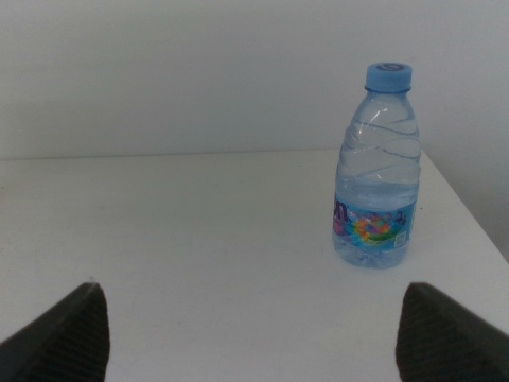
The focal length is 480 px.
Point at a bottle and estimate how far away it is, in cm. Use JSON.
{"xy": [380, 153], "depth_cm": 35.7}
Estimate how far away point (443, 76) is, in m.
0.59
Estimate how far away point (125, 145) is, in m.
0.66
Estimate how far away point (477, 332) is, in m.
0.09
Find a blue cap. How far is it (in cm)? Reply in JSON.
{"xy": [389, 74], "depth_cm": 33.1}
